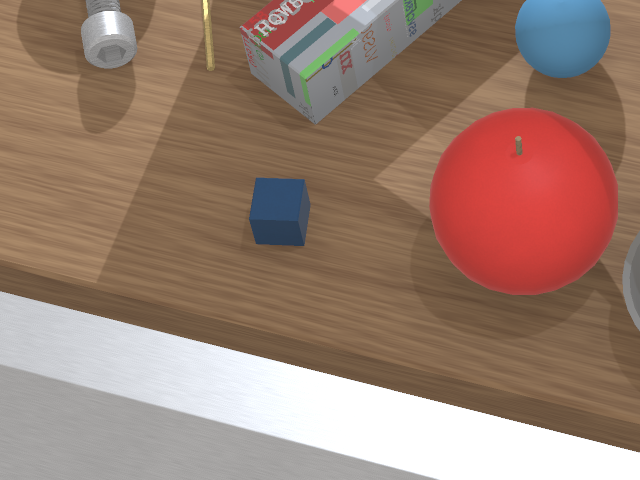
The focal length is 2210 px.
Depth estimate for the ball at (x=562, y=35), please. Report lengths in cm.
~97.4 cm
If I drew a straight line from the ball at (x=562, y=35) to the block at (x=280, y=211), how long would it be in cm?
~14.7 cm
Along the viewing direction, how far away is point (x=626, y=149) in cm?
~98.3 cm
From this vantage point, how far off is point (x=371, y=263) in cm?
~96.8 cm
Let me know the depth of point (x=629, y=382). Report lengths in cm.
~92.1 cm
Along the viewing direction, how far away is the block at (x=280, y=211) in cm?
~96.2 cm
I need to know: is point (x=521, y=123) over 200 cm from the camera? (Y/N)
N
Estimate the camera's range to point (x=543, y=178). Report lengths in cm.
~89.5 cm
